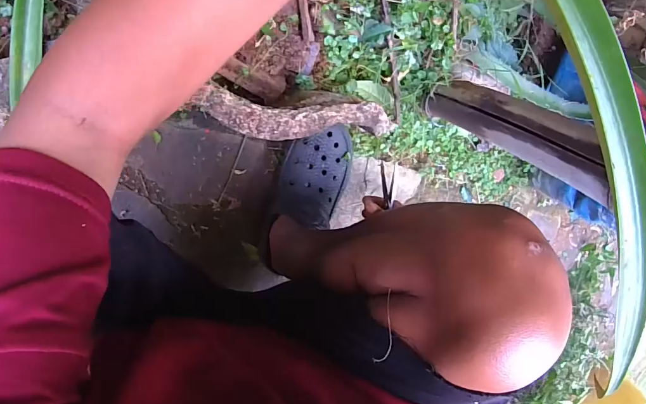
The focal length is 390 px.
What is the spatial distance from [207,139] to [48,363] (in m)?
0.49

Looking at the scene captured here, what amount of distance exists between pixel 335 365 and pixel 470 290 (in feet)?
0.46

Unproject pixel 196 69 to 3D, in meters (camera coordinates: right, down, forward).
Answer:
(-0.067, -0.072, 0.194)

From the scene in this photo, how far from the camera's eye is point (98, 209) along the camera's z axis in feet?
0.51

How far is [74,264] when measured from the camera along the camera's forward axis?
0.448ft

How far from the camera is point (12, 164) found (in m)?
0.13

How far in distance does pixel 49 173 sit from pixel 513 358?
257 mm

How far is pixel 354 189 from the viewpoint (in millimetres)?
669

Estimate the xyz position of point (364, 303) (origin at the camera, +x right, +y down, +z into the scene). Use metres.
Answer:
(0.034, 0.079, 0.297)

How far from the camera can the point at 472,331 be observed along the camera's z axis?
20.9cm

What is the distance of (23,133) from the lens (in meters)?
0.13

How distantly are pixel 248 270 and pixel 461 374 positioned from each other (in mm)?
530

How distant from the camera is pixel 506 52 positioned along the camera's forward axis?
0.50m

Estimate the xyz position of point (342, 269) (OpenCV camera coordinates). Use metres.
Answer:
(0.018, 0.060, 0.343)

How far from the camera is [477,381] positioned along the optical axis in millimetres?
207

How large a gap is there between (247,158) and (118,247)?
12.01 inches

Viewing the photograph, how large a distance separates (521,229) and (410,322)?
0.10 metres

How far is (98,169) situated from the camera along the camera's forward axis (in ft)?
0.54
